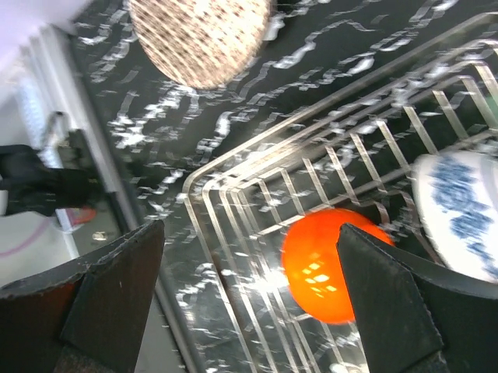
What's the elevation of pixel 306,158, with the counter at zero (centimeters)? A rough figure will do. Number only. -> 0
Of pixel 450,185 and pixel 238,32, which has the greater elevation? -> pixel 238,32
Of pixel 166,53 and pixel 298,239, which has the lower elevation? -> pixel 298,239
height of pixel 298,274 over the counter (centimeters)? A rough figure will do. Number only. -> 11
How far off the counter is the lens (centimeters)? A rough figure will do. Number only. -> 38
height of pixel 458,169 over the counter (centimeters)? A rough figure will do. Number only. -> 11
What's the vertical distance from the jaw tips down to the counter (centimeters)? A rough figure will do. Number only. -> 24
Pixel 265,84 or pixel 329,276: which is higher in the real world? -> pixel 329,276
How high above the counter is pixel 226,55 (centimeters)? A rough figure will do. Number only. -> 18
